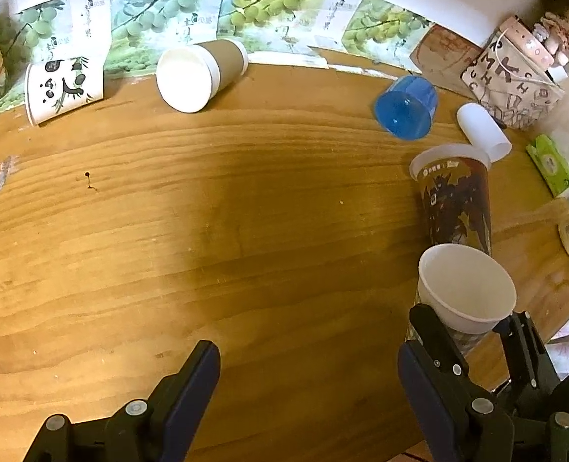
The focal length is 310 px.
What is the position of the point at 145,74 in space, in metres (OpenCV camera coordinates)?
(-0.165, -0.189, 0.302)

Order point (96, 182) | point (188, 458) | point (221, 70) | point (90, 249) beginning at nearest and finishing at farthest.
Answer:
point (188, 458), point (90, 249), point (96, 182), point (221, 70)

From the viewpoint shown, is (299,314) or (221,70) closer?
(299,314)

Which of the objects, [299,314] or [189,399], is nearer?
[189,399]

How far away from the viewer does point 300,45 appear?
403 millimetres

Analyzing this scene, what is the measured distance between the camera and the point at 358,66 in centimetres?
41.7

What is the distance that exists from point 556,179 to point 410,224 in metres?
0.457

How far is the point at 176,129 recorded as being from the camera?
0.891 feet

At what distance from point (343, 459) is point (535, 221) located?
0.466m

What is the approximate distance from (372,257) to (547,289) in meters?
0.316

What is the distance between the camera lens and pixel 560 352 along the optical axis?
1.783ft

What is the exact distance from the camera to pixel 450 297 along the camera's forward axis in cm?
17.0

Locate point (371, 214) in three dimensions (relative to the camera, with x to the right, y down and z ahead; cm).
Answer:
(8.1, -1.7, 28.0)

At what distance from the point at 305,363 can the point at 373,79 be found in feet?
1.319

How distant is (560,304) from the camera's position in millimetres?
315

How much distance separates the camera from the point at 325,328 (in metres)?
0.218

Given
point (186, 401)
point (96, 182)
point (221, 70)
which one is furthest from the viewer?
point (221, 70)

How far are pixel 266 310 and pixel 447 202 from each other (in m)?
0.181

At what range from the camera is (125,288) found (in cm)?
19.6

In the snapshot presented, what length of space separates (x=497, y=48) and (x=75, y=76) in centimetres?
68.5

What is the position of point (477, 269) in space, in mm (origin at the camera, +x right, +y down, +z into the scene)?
(134, 24, 181)

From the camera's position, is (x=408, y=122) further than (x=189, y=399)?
Yes

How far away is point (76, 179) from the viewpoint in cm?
22.4
